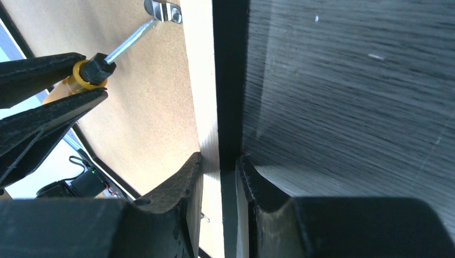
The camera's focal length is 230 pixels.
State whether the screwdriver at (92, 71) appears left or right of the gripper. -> It's left for the screwdriver at (92, 71).
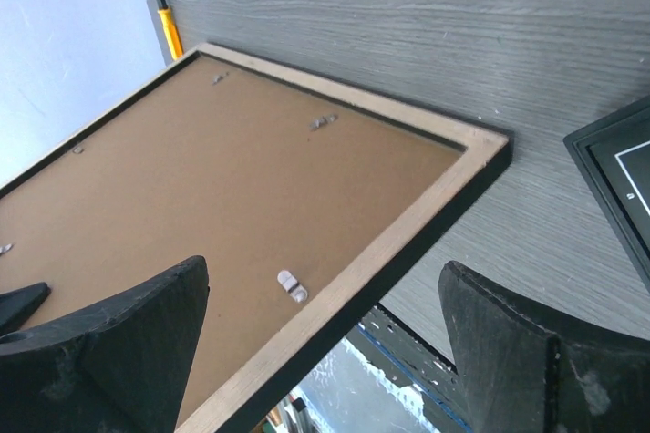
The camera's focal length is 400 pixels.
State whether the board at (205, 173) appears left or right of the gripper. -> It's left for the board at (205, 173).
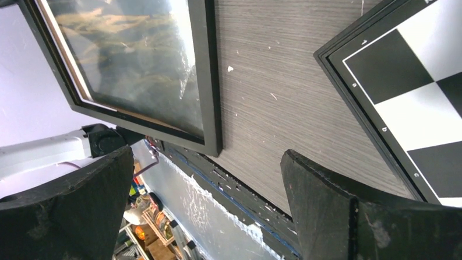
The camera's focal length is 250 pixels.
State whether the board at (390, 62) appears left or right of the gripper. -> It's right for the board at (390, 62).
